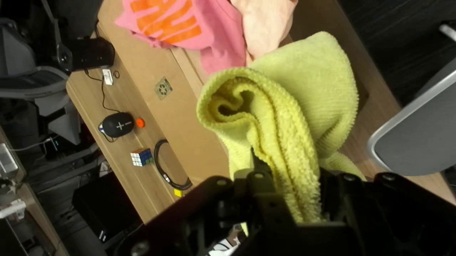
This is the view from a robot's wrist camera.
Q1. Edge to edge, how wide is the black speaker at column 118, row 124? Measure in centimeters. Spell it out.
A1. thirteen centimetres

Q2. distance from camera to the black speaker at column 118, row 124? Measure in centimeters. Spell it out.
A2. one hundred three centimetres

